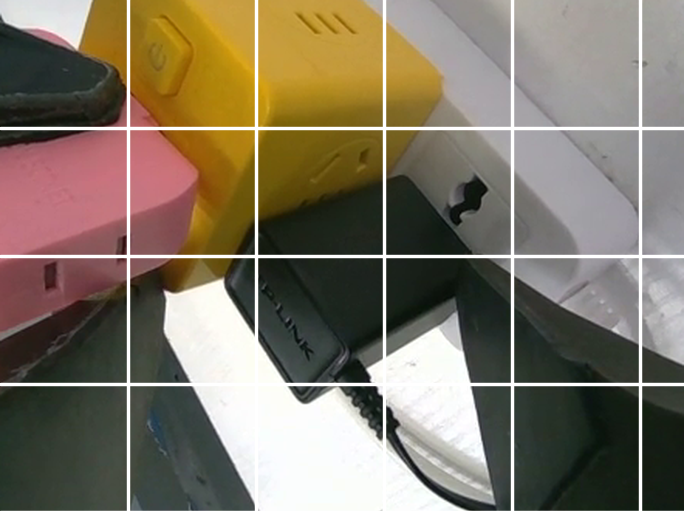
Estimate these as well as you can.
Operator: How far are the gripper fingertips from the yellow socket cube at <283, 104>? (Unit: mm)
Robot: 48mm
